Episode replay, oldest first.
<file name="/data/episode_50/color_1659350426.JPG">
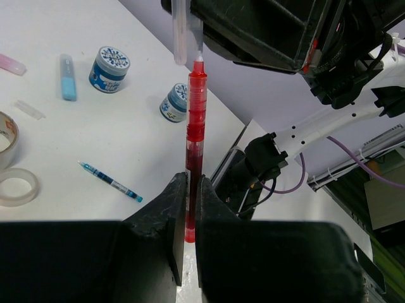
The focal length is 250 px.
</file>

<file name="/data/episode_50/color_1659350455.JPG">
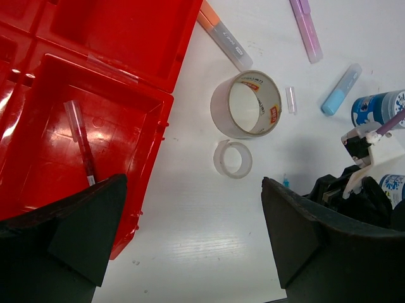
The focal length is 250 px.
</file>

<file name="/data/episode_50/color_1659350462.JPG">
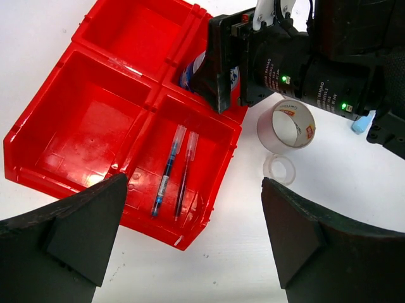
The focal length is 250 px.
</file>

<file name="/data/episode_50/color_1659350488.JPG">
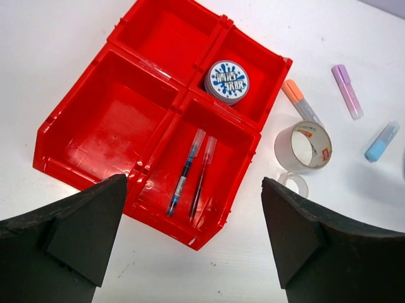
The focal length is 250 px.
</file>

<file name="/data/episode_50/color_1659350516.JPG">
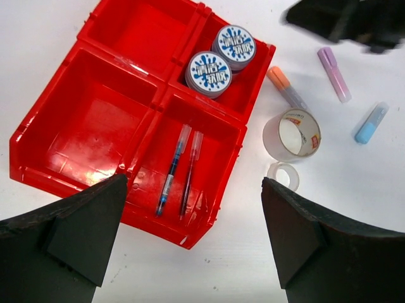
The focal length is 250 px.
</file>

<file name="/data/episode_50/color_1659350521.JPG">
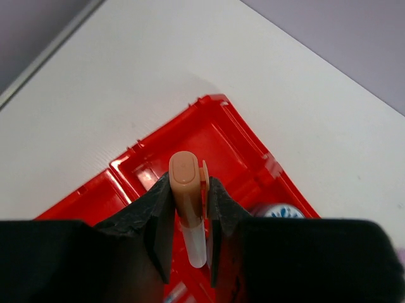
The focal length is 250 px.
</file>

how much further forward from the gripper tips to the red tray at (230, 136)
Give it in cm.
About 16.4 cm.
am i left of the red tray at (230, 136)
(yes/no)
Yes.
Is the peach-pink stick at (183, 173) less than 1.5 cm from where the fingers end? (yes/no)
No.
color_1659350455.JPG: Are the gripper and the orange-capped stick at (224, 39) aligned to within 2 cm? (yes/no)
No.
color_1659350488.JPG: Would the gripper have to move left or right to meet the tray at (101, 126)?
Left.
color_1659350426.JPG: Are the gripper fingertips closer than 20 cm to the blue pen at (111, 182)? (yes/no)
No.
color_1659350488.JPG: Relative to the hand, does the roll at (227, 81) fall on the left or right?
Right.
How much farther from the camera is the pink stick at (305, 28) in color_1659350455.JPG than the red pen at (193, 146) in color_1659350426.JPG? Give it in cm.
25.6 cm.
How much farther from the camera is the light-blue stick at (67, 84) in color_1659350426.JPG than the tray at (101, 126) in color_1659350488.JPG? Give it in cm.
9.2 cm.
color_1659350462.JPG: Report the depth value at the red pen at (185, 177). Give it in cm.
About 37.4 cm.
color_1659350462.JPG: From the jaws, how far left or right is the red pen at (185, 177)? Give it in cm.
2.0 cm to the left.
